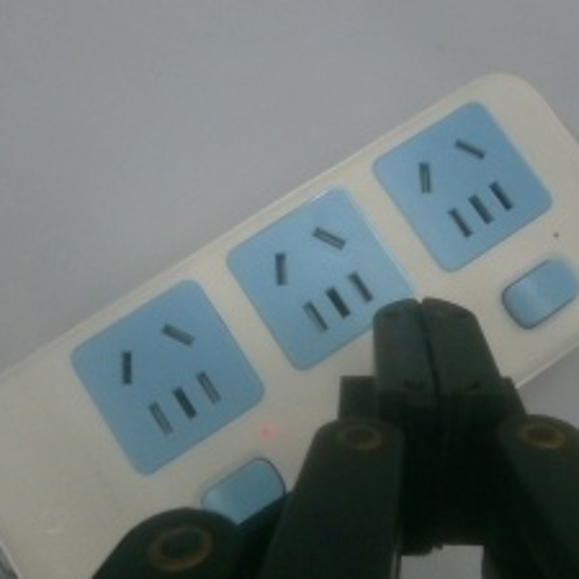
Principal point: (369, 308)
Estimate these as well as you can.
Input: Along the camera axes (x right, y down, z forward), how far is the small blue switch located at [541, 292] from the camera in each direction? Give signed values in inches.
Output: [1.6, -0.2, 5.3]
Input: Give me the signed offset of the power strip from the camera along each of the axes x right, y down, z forward, in inches.
Output: [-1.9, 1.0, 5.0]
